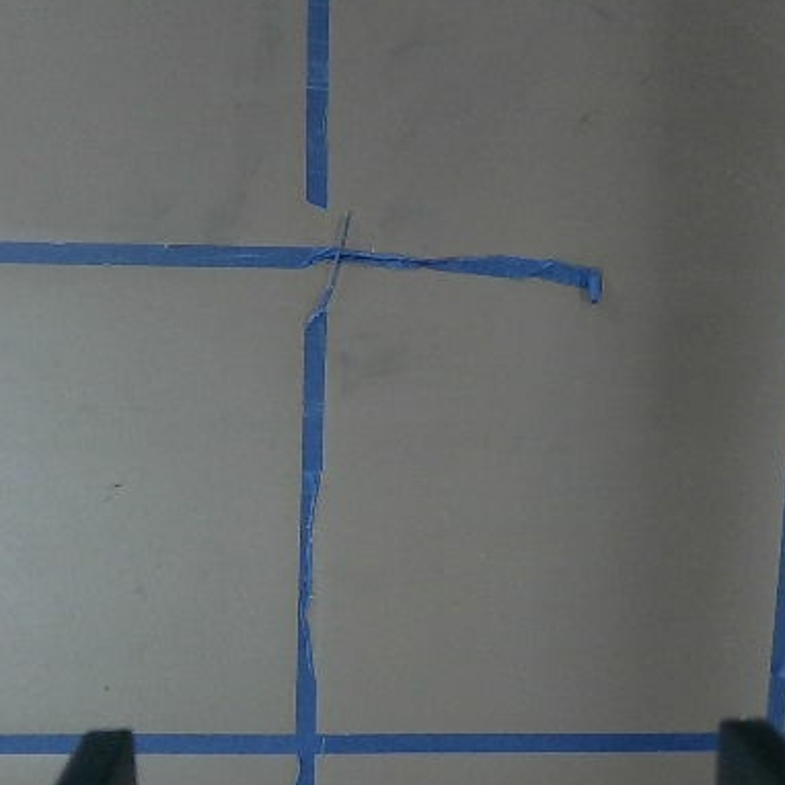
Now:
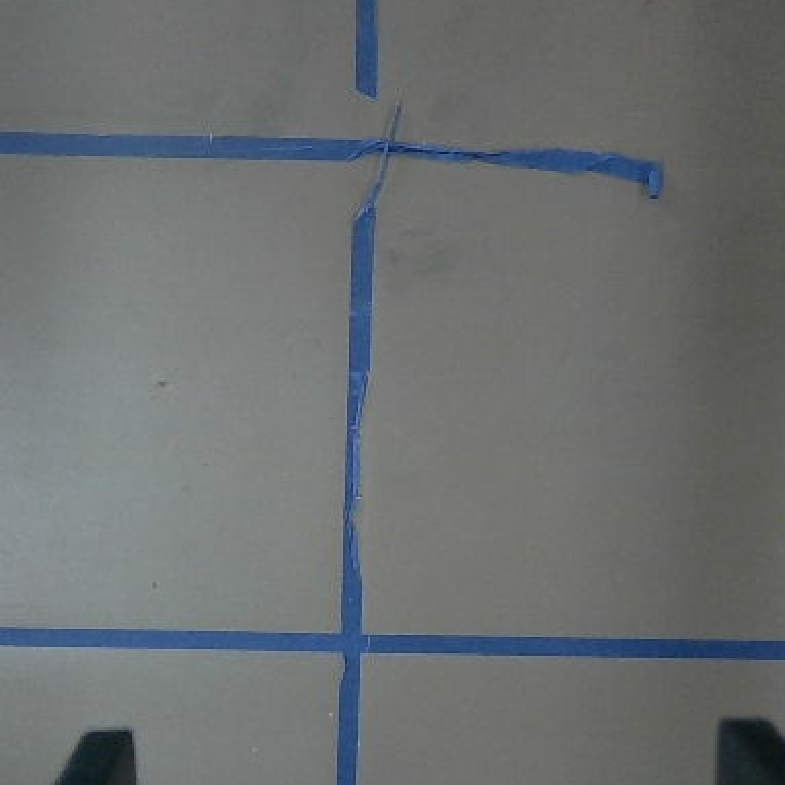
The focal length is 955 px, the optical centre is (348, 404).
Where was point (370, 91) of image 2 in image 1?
[321, 202]
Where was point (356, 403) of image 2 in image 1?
[309, 503]
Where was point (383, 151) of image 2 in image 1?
[333, 258]
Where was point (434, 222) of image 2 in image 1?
[384, 326]
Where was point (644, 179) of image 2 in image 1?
[584, 285]
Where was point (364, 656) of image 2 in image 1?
[319, 757]
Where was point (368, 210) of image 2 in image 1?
[320, 315]
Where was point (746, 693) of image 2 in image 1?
out of view
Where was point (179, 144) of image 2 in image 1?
[135, 252]
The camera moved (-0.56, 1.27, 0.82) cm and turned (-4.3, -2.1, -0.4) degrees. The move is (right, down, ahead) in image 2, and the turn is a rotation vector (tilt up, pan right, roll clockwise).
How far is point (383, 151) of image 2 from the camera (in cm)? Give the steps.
Same point in image 1: (333, 258)
Lens distortion: small
With the camera's turn undone = (333, 258) rotated by (4.3, 2.1, 0.4) degrees = (369, 184)
Shift in y = 184 - 151 = 33 px
Pixels from centre = 184 - 404 = -220 px
Depth = (focal length * move down - pixels from centre * move ahead) / shift = (955 * 1.27 - (-220) * 0.82) / 33 = (1212.85 - (-180.4)) / 33 = 1393.25 / 33 = 42.2 cm
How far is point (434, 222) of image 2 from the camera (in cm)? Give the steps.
Same point in image 1: (384, 326)
Lens distortion: small
With the camera's turn undone = (384, 326) rotated by (4.3, 2.1, 0.4) degrees = (420, 253)
Shift in y = 253 - 222 = 31 px
Pixels from centre = 253 - 404 = -151 px
Depth = (focal length * move down - pixels from centre * move ahead) / shift = (955 * 1.27 - (-151) * 0.82) / 31 = (1212.85 - (-123.82)) / 31 = 1336.67 / 31 = 43.1 cm
